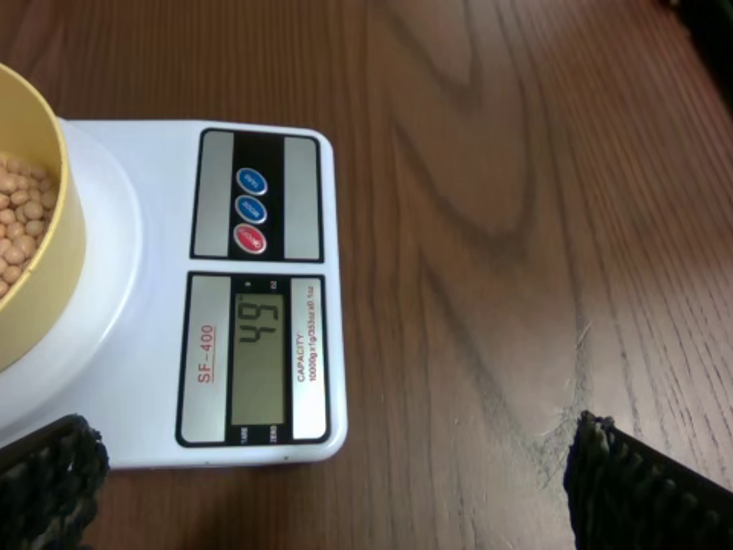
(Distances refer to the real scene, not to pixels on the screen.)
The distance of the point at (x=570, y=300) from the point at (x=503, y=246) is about 3.9 cm.
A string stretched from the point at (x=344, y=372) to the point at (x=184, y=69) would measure 19.5 cm.
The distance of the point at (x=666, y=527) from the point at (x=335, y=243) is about 16.4 cm.
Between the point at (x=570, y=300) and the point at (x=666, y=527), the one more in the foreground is the point at (x=666, y=527).
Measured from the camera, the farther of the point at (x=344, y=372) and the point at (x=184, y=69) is the point at (x=184, y=69).
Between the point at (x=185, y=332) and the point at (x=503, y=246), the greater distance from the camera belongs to the point at (x=503, y=246).
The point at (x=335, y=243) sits 22.0 cm from the camera.
